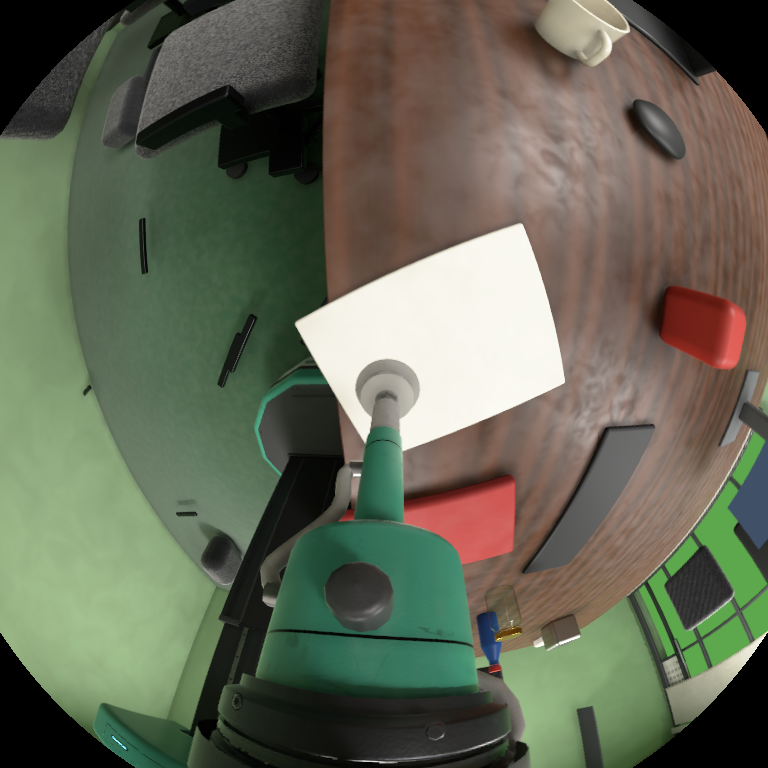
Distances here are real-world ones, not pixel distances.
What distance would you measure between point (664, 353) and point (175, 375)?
173.6cm

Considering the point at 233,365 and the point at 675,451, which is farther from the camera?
the point at 233,365

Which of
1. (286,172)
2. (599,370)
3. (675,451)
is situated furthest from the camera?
(286,172)

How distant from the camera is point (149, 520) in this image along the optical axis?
64.53 inches

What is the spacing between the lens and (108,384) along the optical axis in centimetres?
119.9

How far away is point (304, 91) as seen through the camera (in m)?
0.30

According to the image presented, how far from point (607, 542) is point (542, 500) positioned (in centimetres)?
36.2

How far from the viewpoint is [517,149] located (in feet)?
0.57

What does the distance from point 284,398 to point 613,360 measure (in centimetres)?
88.5

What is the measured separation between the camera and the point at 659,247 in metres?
0.19

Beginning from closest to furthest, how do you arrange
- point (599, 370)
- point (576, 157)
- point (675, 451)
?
point (576, 157)
point (599, 370)
point (675, 451)

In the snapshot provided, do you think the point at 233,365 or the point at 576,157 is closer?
the point at 576,157

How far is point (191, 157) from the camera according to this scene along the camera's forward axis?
710mm

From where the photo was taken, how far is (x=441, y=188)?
20.1cm

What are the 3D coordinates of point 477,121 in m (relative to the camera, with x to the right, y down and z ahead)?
(0.089, -0.250, 0.166)

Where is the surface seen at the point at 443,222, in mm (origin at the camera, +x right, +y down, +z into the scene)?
(53, -145, 214)

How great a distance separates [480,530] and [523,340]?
0.27 metres

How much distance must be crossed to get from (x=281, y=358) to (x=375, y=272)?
95.4 cm

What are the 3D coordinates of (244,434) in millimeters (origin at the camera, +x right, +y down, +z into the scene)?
(-711, 257, 1266)

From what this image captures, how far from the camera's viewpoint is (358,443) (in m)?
0.31

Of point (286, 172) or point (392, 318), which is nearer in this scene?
point (392, 318)

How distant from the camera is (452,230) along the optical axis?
8.54 inches

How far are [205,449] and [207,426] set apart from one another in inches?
7.26
